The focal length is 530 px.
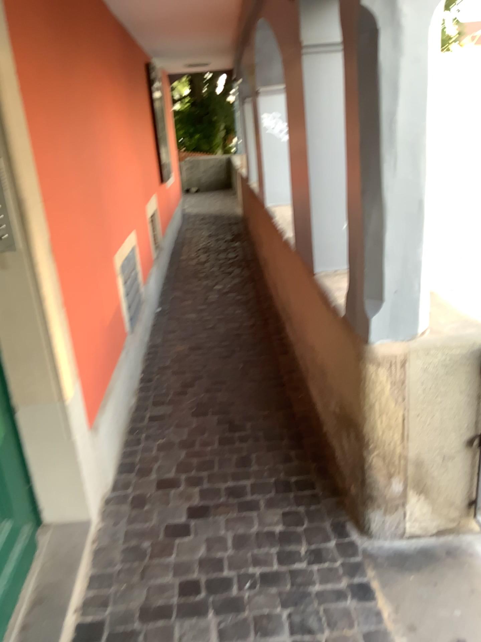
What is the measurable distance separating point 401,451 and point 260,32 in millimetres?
3289

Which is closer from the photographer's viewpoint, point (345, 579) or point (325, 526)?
point (345, 579)

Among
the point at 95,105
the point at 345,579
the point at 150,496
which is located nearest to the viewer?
the point at 345,579

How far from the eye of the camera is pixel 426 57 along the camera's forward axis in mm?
1424

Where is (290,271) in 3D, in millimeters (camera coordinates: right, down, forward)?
(298, -292, 3221)

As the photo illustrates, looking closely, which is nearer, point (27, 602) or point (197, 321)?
point (27, 602)

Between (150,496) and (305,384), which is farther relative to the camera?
(305,384)

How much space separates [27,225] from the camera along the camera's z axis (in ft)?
5.53

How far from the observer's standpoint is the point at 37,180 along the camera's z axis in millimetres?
1752

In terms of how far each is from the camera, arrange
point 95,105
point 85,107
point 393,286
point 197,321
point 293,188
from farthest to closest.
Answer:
1. point 197,321
2. point 95,105
3. point 85,107
4. point 293,188
5. point 393,286

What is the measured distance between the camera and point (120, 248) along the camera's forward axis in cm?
335

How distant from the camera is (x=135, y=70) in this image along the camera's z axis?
186 inches

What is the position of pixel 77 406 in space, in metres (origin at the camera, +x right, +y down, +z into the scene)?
(-0.61, 0.32, 1.97)

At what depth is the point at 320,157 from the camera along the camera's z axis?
7.64ft

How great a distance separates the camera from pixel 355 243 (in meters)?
1.61

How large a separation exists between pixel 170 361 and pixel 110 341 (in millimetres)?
723

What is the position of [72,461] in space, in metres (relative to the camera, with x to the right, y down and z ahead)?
(-0.62, 0.52, 1.95)

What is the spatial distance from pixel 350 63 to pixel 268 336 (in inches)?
93.8

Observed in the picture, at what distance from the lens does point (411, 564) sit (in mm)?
1806

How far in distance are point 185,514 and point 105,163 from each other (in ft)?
6.52

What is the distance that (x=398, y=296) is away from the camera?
1620mm

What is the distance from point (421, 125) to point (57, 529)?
186cm

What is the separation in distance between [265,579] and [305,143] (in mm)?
1753
